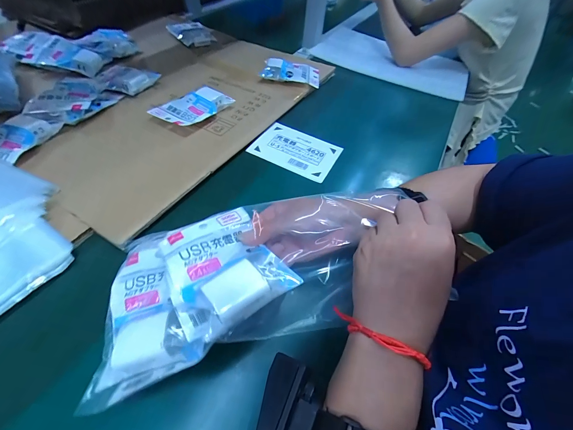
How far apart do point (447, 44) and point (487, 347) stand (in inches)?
30.36

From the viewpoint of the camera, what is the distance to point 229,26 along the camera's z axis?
1069 millimetres

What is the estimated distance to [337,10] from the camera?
1.136 metres

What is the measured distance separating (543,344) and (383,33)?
37.01 inches

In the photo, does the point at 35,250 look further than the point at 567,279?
Yes

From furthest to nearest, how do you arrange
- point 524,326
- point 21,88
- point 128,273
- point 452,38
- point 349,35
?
1. point 349,35
2. point 452,38
3. point 21,88
4. point 128,273
5. point 524,326

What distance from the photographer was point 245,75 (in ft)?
1.990

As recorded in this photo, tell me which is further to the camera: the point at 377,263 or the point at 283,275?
the point at 283,275

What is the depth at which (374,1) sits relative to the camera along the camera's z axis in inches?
34.03

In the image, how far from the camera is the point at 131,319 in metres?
0.251

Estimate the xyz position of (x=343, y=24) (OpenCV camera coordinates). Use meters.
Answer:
(0.190, -0.631, 0.872)

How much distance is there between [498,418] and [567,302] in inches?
3.49

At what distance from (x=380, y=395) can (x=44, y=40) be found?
0.867 meters

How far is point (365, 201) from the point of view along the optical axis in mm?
288

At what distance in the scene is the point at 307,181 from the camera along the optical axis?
0.440 m

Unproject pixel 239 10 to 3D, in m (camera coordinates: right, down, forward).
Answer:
(-0.186, -0.805, 1.035)

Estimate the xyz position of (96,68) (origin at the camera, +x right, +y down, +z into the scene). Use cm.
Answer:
(-41.3, -31.8, 57.0)

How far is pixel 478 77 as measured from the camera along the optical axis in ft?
2.377

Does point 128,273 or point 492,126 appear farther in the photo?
point 492,126

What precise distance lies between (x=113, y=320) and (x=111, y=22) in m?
1.169

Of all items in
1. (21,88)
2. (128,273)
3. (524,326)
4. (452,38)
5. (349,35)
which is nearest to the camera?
(524,326)

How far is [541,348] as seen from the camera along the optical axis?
16.5 cm

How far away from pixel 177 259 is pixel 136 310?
6.9 cm
